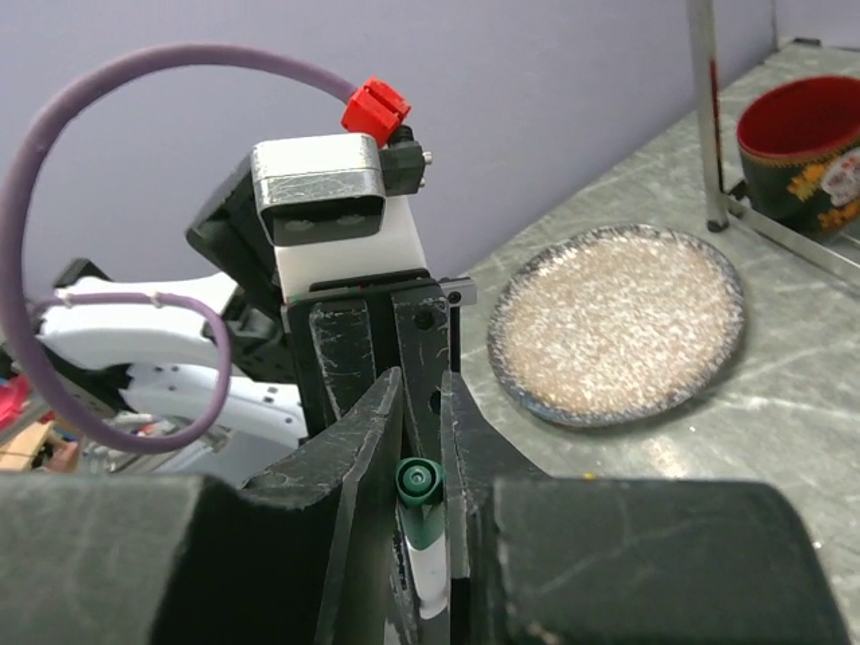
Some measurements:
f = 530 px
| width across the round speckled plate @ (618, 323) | 27 centimetres. |
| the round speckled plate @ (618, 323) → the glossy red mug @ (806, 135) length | 25 centimetres. |
